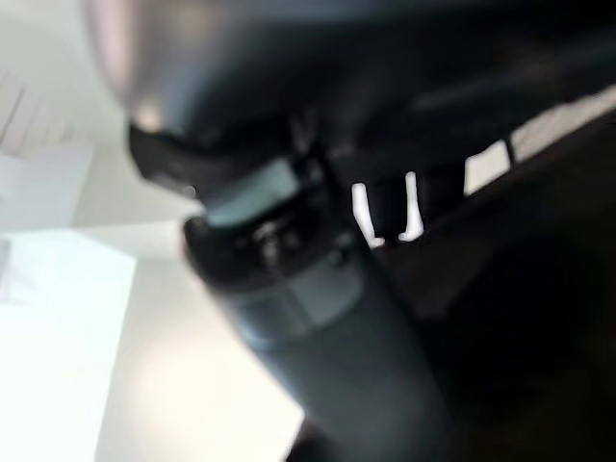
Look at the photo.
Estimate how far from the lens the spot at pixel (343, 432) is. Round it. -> Its depth is about 0.08 m.
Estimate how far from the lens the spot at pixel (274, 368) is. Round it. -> Its depth is about 0.08 m.
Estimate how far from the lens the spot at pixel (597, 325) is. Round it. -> Its depth is about 0.08 m.
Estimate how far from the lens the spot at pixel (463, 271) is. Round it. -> Its depth is about 0.10 m.
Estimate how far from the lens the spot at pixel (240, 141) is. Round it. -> Its depth is about 0.06 m.
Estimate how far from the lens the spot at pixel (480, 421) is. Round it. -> Its depth is about 0.08 m.
